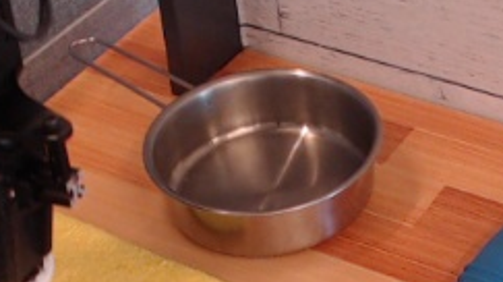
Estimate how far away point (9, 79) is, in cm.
42.9
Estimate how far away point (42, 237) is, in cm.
45.4
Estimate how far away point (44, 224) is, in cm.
45.0
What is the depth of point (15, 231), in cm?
42.4
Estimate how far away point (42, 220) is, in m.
0.449
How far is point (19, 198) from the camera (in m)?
0.420
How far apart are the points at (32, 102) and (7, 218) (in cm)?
3.9
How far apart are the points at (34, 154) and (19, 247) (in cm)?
3.3
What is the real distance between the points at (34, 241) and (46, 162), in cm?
4.7
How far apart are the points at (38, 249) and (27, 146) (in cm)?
5.0
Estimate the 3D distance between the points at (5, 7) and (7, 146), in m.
0.047
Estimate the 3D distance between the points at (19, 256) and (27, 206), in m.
0.019
